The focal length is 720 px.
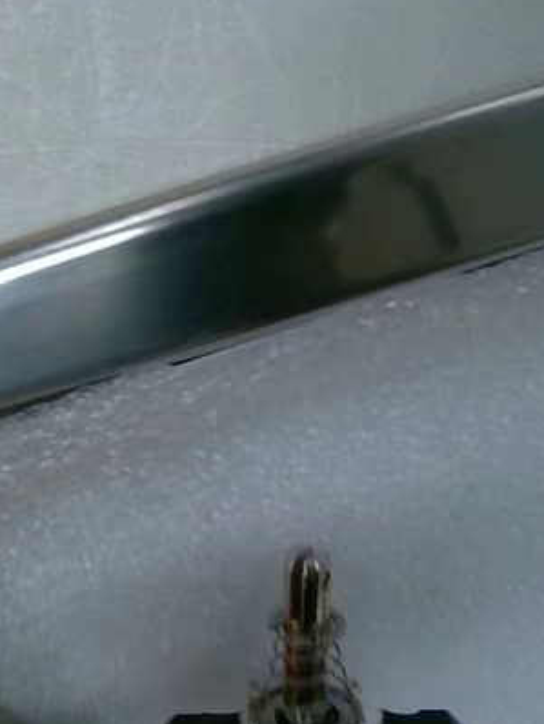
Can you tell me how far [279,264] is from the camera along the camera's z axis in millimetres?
61

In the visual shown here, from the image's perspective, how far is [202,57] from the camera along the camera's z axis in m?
0.080

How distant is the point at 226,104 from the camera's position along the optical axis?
0.270ft

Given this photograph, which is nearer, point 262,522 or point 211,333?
point 211,333

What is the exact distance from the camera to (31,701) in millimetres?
106

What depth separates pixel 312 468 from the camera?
9.5 centimetres

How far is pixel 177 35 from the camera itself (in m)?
0.079

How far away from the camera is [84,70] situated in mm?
80

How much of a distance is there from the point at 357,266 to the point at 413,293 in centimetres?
2.7

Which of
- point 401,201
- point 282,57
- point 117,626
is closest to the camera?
point 401,201

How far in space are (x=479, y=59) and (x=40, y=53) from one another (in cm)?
4.9

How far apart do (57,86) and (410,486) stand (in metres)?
0.065

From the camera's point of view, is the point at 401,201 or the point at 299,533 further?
the point at 299,533

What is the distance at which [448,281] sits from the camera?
3.41 inches

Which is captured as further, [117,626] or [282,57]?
[117,626]

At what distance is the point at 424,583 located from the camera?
103 mm

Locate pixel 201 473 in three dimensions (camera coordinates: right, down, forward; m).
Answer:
(-0.009, 0.015, 0.094)

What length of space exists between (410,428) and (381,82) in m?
0.043

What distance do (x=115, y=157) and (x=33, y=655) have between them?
71mm

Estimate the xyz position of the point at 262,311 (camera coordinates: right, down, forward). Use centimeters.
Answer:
(-0.1, -0.4, 6.3)

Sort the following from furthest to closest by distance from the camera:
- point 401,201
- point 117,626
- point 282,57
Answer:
point 117,626 > point 282,57 > point 401,201

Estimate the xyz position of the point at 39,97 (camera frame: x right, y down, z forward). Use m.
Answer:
(-0.025, -0.029, 0.081)
